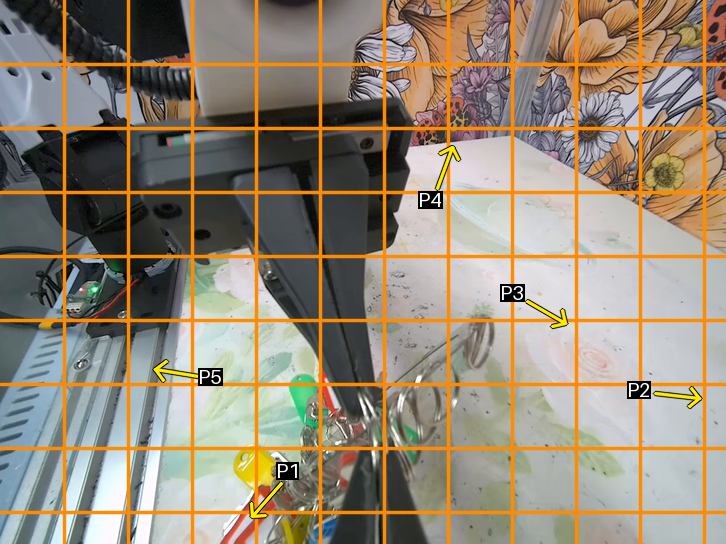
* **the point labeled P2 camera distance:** 25.6 cm
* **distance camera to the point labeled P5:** 29.5 cm
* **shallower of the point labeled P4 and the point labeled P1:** the point labeled P1
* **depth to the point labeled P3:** 32.0 cm
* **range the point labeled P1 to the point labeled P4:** 69.2 cm
